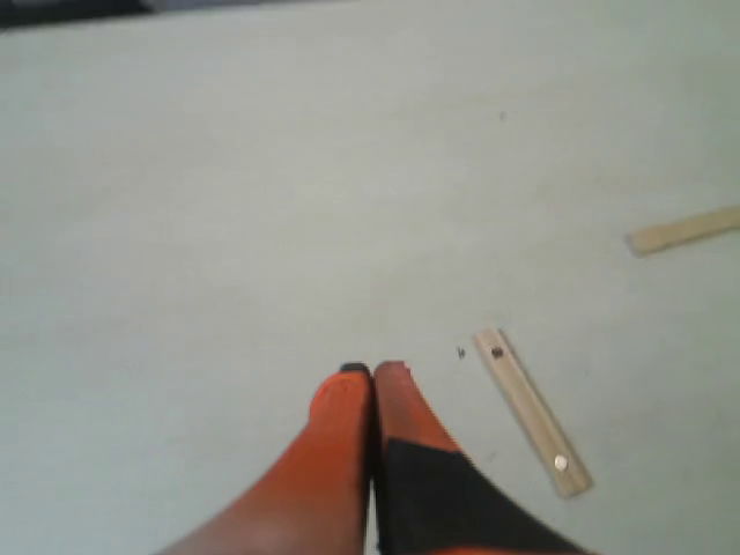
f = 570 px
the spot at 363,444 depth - 0.088 m.
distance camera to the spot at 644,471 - 0.345 m.
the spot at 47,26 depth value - 0.549 m.
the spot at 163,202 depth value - 0.433 m.
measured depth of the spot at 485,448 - 0.348 m.
